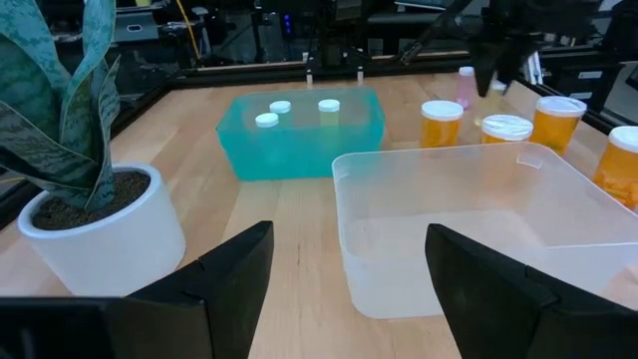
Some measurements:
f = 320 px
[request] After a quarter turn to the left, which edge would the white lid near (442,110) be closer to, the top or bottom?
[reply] top
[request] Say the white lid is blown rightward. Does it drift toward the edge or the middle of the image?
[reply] the edge
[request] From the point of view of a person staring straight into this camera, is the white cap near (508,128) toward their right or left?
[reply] left
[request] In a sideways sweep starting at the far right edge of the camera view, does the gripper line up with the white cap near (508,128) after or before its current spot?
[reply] before
